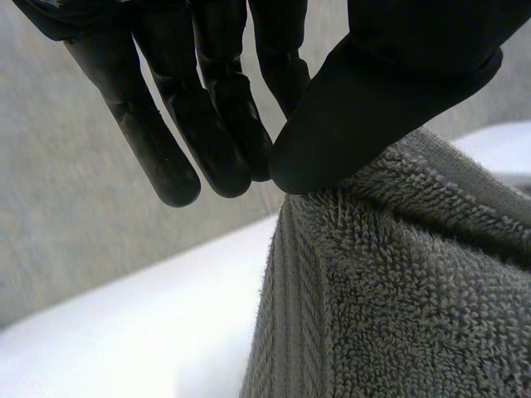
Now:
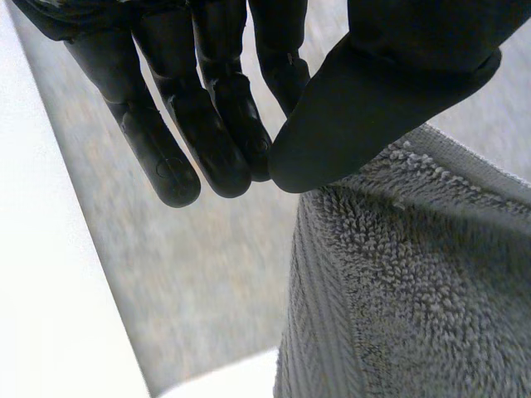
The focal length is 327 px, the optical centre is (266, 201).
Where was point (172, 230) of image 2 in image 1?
[6, 133]
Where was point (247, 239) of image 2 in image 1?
[108, 147]
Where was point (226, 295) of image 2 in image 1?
[85, 212]
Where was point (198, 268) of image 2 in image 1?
[46, 181]
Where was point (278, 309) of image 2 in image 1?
[149, 226]
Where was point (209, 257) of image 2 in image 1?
[60, 168]
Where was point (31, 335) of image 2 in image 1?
out of view
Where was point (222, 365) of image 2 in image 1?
[85, 290]
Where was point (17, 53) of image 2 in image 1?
out of view
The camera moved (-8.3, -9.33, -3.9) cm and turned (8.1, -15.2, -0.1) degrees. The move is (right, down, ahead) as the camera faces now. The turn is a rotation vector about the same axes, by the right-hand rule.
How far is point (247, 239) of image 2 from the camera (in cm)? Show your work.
In image 1: (108, 147)
Lens distortion: small
Without the rotation = (108, 147) rotated by (-8.1, 15.2, 0.1) degrees = (206, 196)
Parallax in y = 196 - 239 = -43 px
Pixels from centre = 196 - 201 = -5 px
Depth = (focal length × move down - pixels from centre × move ahead) / parallax = (327 × (-9.33) - (-5) × (-3.9)) / (-43) = (-3050.91 - 19.5) / (-43) = -3070.41 / (-43) = 71.4 cm
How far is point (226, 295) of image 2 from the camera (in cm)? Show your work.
In image 1: (85, 212)
Lens distortion: small
Without the rotation = (85, 212) rotated by (-8.1, 15.2, 0.1) degrees = (184, 255)
Parallax in x = 184 - 226 = -42 px
Pixels from centre = 184 - 266 = -82 px
Depth = (focal length × move right - pixels from centre × move ahead) / parallax = (327 × (-8.3) - (-82) × (-3.9)) / (-42) = (-2714.1 - 319.8) / (-42) = -3033.9 / (-42) = 72.2 cm
